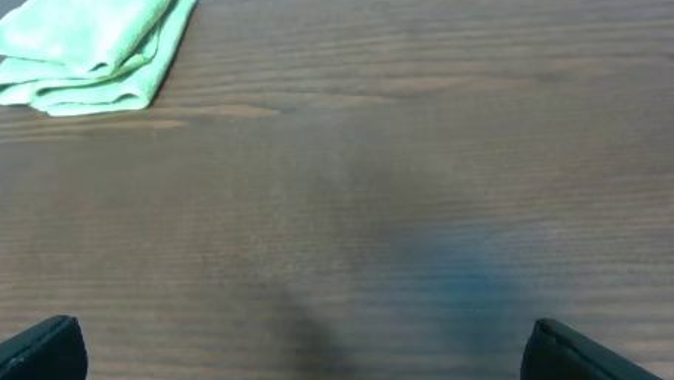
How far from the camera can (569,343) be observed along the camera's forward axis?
85 millimetres

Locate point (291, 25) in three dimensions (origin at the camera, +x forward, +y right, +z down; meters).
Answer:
(0.365, -0.035, -0.127)

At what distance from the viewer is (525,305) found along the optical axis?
0.218 m

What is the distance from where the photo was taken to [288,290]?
233 mm

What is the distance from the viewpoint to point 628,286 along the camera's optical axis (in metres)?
0.219

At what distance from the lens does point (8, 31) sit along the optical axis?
13.71 inches

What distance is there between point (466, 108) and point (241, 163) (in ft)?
0.454

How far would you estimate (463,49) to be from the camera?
0.325m

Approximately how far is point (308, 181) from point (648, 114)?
0.627ft

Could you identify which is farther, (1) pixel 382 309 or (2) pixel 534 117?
(2) pixel 534 117

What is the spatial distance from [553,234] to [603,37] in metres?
0.160

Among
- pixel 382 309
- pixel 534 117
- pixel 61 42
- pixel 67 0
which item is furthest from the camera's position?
pixel 67 0

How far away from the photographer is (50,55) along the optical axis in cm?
33.2

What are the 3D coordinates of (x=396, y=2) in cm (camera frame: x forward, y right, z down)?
(36.8, 4.5, -14.4)

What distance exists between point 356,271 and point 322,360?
4.5 centimetres

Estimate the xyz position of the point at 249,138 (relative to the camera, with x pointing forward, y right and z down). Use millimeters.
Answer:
(296, -55, -32)

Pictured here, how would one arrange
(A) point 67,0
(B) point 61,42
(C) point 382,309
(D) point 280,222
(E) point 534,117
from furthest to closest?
(A) point 67,0 → (B) point 61,42 → (E) point 534,117 → (D) point 280,222 → (C) point 382,309

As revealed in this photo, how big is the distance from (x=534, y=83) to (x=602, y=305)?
0.465 ft

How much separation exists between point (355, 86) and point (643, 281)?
18.8 cm

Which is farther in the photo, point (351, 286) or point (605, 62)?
point (605, 62)

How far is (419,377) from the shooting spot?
0.204 metres

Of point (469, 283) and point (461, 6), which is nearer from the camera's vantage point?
point (469, 283)

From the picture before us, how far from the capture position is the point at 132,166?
0.960 feet
